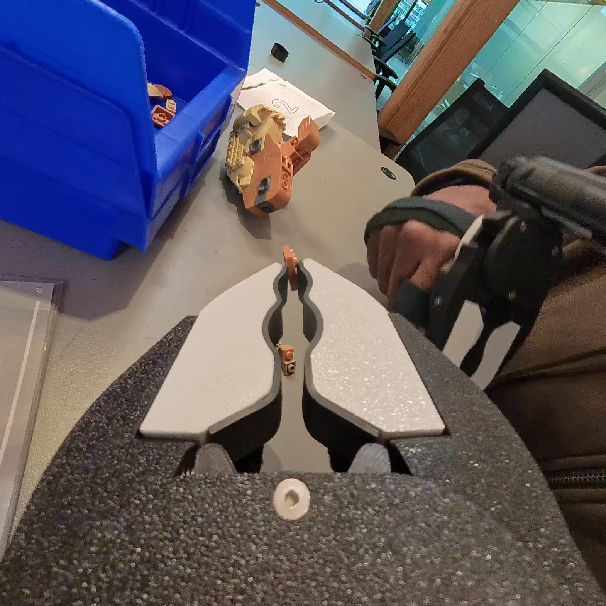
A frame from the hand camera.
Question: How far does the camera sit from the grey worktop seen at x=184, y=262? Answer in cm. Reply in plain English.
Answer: The range from the camera to the grey worktop seen at x=184, y=262 is 21cm.

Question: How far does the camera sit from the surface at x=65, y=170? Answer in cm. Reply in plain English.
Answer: The range from the camera to the surface at x=65, y=170 is 13cm.

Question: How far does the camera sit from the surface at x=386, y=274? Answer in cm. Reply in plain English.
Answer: The range from the camera to the surface at x=386, y=274 is 25cm.

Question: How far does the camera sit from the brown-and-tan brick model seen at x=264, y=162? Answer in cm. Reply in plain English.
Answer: The range from the camera to the brown-and-tan brick model seen at x=264, y=162 is 26cm.

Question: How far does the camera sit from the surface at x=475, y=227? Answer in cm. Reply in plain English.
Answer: The range from the camera to the surface at x=475, y=227 is 19cm.

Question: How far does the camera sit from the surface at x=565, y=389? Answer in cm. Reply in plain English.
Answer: The range from the camera to the surface at x=565, y=389 is 22cm.

